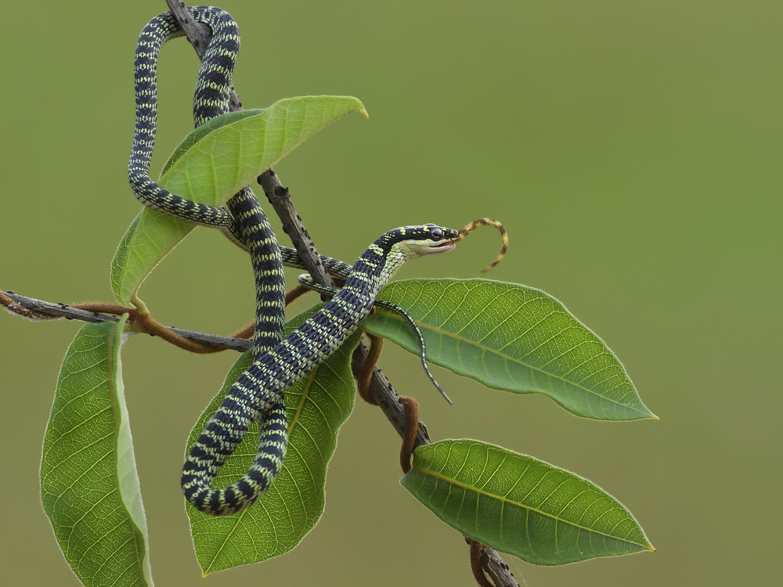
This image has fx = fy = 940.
What width must the gripper clear to close on the leaf @ [510, 343], in cm?
4.3
The leaf @ [510, 343] — how long is it, in cm?
12.0
